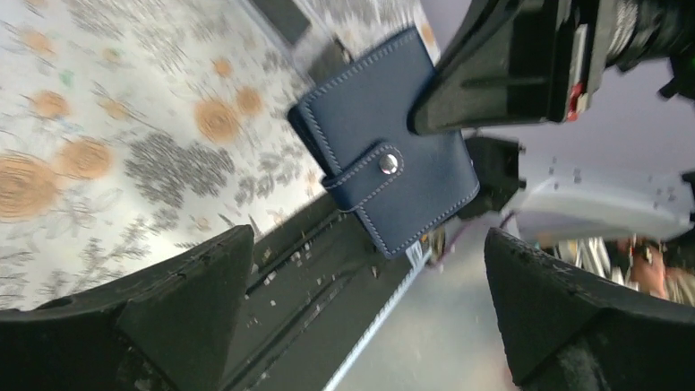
1. Which direction, left or right, aligns the end effector with the blue wallet @ <398, 180>?
A. right
B. left
A
2. what's the forward distance to the blue wallet @ <398, 180> from the fingertips along the gripper's pointing direction
A. 2 inches
B. 3 inches
A
